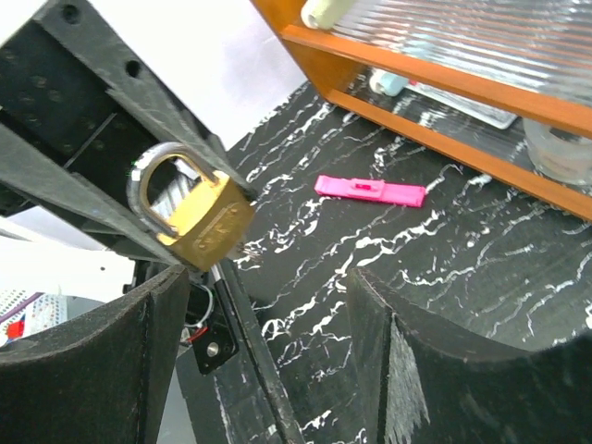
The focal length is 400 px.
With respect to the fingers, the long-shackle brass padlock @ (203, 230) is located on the left.
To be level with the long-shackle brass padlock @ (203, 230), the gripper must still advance 0.8in.
